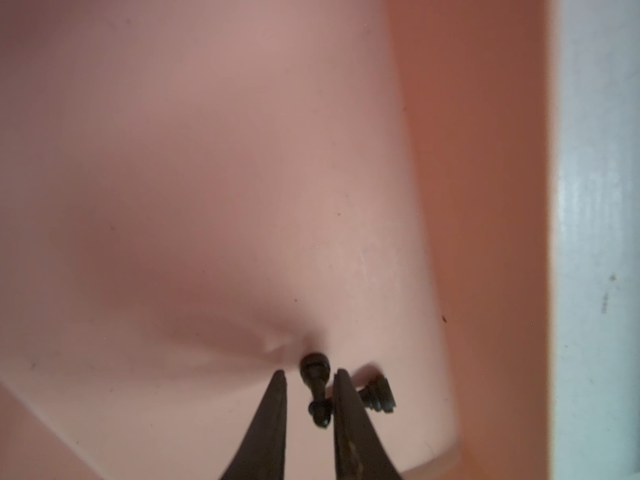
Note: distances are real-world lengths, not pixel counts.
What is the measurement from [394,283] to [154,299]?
0.085m

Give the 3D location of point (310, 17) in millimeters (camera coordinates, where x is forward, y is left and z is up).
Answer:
(67, 3, 52)

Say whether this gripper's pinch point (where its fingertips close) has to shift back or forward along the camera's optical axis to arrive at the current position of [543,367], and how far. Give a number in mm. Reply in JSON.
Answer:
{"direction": "back", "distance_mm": 29}

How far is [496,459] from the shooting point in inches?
4.28

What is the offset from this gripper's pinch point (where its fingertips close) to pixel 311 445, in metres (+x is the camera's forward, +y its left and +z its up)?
(0.033, -0.001, -0.041)

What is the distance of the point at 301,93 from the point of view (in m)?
0.073

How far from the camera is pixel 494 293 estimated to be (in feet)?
0.237

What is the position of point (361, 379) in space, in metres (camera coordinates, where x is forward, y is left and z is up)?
(0.114, -0.017, -0.054)

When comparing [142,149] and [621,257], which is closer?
[142,149]

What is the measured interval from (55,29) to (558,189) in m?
0.152

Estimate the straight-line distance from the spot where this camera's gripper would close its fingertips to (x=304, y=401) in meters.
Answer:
0.027

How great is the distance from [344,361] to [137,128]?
0.339 feet

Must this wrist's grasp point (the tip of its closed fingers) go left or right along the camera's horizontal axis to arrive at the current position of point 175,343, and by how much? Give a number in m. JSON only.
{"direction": "left", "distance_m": 0.050}

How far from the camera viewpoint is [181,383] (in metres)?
0.107

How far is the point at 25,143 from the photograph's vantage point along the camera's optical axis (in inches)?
2.78

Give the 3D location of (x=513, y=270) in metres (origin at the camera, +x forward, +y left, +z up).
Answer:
(0.063, -0.043, -0.006)

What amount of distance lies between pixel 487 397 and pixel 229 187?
10.9cm

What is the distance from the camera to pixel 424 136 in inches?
2.97

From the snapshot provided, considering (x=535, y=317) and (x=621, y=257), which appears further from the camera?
(x=621, y=257)

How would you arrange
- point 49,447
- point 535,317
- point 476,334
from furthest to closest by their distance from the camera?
point 49,447 > point 476,334 > point 535,317

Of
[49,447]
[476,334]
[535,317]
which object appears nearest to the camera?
[535,317]

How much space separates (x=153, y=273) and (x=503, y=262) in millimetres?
102

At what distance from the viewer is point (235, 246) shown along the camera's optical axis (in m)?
0.087

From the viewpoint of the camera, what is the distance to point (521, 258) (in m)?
0.059

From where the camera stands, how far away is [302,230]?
8.7cm

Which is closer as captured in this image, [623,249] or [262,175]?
[262,175]

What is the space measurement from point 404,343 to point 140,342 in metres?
0.101
